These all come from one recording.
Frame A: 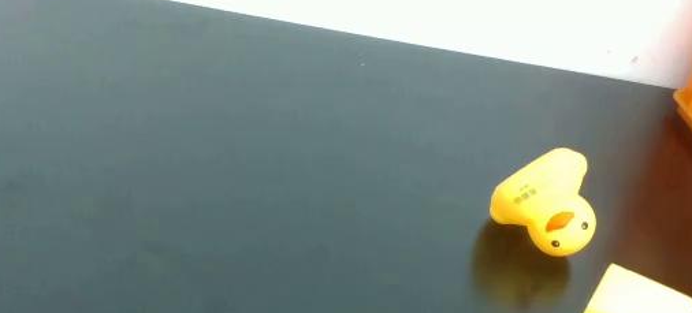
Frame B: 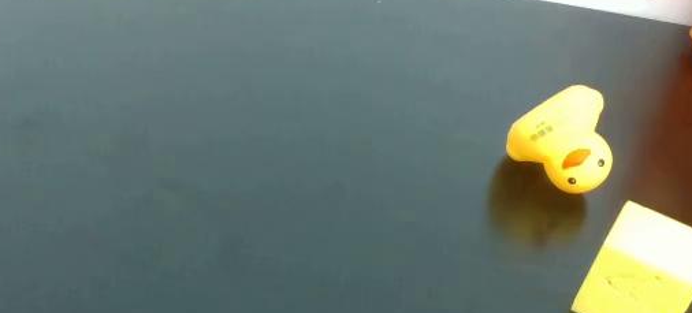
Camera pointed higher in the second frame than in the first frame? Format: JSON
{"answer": "no"}
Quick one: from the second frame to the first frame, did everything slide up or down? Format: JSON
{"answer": "down"}
